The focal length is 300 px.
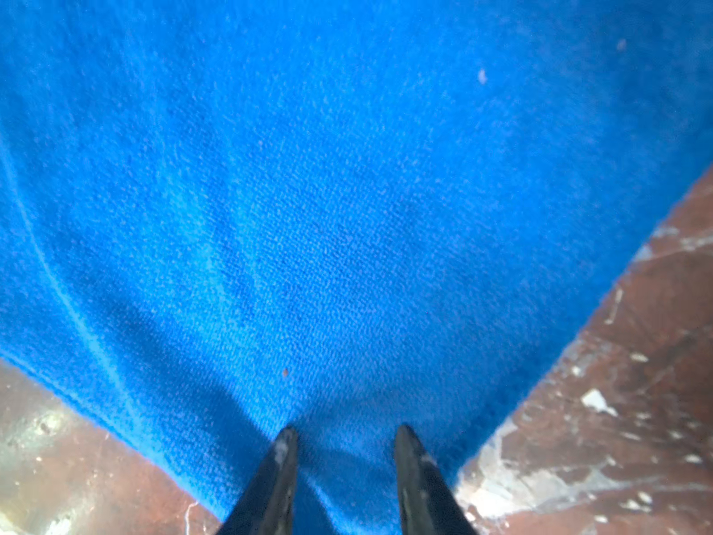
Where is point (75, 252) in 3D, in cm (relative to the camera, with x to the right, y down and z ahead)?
(-8.8, -0.5, 9.0)

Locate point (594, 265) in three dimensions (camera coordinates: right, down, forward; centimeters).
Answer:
(5.8, 0.0, 7.7)

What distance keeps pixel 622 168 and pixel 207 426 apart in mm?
135

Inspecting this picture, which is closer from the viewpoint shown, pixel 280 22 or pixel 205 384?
pixel 280 22

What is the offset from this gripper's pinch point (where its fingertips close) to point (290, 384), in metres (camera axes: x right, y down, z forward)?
(-0.015, -0.017, -0.001)

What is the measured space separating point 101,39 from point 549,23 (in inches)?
4.40

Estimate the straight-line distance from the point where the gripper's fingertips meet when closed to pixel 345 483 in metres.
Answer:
0.02

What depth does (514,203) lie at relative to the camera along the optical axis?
0.08 m

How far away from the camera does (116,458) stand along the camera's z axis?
0.12m

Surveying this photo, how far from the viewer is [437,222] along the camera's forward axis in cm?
8.0

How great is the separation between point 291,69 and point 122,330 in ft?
0.30

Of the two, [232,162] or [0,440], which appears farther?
[0,440]

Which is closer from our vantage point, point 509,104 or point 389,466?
point 509,104

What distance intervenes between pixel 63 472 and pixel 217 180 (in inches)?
5.78

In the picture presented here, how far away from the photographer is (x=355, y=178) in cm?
8.1

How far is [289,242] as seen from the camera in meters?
0.08

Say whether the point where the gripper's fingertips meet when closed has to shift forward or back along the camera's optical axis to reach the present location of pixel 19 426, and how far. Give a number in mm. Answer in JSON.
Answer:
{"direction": "forward", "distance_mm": 29}

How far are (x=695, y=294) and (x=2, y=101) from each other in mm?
191

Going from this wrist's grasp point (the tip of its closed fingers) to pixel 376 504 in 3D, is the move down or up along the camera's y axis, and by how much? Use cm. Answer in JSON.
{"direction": "down", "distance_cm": 2.1}

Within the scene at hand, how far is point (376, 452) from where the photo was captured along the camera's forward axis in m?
0.09

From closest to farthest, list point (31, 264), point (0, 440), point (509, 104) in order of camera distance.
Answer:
1. point (509, 104)
2. point (31, 264)
3. point (0, 440)

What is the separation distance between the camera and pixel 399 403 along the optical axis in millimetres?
90

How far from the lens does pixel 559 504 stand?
0.307ft

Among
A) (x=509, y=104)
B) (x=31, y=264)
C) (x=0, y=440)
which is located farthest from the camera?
(x=0, y=440)

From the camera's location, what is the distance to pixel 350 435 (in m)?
0.09

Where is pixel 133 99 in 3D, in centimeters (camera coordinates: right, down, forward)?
(-6.2, -4.3, 8.1)

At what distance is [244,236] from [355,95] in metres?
0.05
